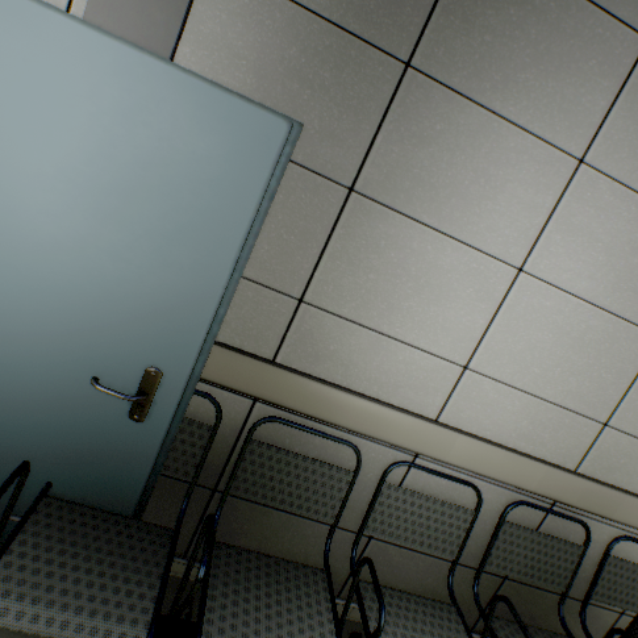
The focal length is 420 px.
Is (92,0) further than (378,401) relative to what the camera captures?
No

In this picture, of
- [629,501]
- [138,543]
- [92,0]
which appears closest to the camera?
[92,0]

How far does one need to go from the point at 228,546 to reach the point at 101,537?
0.48m

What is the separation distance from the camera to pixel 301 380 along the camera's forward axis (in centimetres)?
180

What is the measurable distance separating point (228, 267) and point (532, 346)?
140cm

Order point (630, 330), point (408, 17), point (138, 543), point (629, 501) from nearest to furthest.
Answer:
1. point (408, 17)
2. point (138, 543)
3. point (630, 330)
4. point (629, 501)

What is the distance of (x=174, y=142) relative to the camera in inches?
51.7

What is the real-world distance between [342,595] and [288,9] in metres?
2.64

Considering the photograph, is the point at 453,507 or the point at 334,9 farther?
the point at 453,507

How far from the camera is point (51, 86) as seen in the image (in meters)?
1.25

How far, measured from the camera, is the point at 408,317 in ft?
5.97

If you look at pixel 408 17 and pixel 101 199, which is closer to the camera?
pixel 101 199

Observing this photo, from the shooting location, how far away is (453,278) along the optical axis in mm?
1788

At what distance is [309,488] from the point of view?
6.29 feet

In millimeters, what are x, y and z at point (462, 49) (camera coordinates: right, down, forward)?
(528, -998, 1508)

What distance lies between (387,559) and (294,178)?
1.92 meters

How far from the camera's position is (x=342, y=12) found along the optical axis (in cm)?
142

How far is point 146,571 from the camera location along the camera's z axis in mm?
1508

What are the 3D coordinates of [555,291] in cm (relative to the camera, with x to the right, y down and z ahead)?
(103, -13, 187)

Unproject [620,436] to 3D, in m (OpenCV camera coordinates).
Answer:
(1.48, 0.57, 2.16)

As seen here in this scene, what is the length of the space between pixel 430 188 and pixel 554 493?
5.34ft

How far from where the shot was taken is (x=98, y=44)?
4.01 ft

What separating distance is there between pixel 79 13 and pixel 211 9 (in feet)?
1.43
